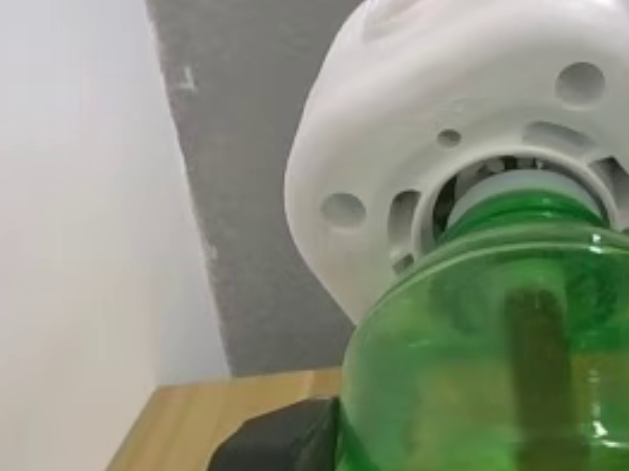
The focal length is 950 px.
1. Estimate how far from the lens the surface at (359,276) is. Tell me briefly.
5.0 inches.
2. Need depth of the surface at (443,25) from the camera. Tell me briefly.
4.4 inches, roughly.
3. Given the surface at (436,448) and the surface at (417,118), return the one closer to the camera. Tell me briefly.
The surface at (436,448) is nearer the lens.
